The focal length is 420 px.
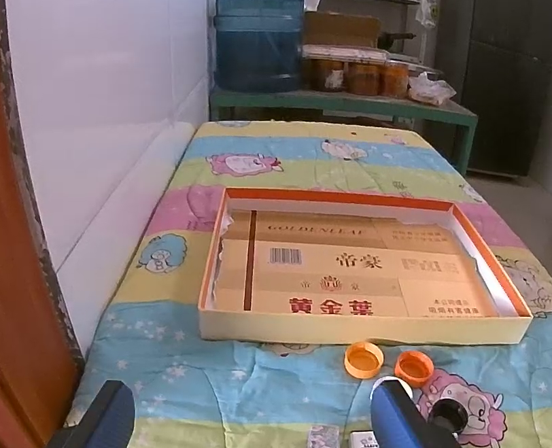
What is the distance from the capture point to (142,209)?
1.617 ft

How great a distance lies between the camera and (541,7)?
170.6cm

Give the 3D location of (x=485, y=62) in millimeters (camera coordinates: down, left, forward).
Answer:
(-882, -1108, 1902)

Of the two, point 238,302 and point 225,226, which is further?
point 225,226

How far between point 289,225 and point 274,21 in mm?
840

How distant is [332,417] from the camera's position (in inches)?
10.60

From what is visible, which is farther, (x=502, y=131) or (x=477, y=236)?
(x=502, y=131)

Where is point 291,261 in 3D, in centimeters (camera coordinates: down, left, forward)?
(3.8, -1.6, 42.3)

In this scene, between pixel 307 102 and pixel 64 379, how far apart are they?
1.033m

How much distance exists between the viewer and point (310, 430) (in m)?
0.256

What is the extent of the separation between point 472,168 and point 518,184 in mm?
334

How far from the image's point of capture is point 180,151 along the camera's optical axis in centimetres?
72.0

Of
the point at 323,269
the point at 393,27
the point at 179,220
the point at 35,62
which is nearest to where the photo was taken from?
the point at 35,62

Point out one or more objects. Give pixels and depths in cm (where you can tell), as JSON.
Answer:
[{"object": "shallow cardboard box tray", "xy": [364, 328], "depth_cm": 32.3}, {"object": "water jug", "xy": [257, 28]}]

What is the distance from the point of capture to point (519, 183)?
86.67 inches

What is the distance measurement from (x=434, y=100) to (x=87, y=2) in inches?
44.09

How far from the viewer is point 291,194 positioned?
20.33 inches

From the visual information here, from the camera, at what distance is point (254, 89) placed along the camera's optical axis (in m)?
1.165
